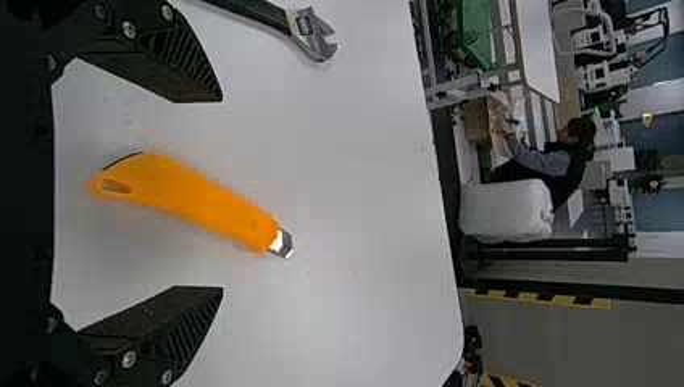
Q1. Distance, the point at column 625, row 257 to the point at column 594, row 95? Give it in cm.
A1. 767.4

Q2. Tell me if the point at column 444, row 250 is farther away than the point at column 208, row 203. (Y/N)
A2. Y

Q3. Estimate depth: the point at column 625, row 257. Give it in cm.
A3. 182.1

Q4. For the point at column 594, row 95 and the point at column 526, row 297, whose distance to the camera is larger?
A4. point at column 594, row 95

Q5. Along the viewing direction, how far away is the point at column 237, row 260? Give it in cm.
A5. 25.9

Q6. How far away from the viewer does the point at column 323, row 68 sit? Give it in cm.
A6. 35.4

Q7. Say how far the point at column 237, row 260 is from the point at column 444, row 250. Give it in cm.
A7. 34.4

